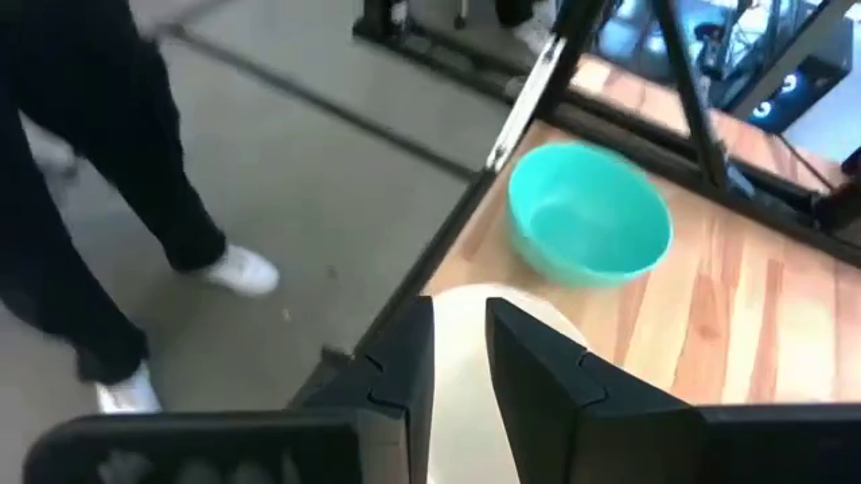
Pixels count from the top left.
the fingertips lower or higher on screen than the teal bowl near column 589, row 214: lower
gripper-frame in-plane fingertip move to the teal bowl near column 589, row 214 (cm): right: 15.0, down: 7.4
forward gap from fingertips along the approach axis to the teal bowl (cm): 32.2
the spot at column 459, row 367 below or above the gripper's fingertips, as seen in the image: below
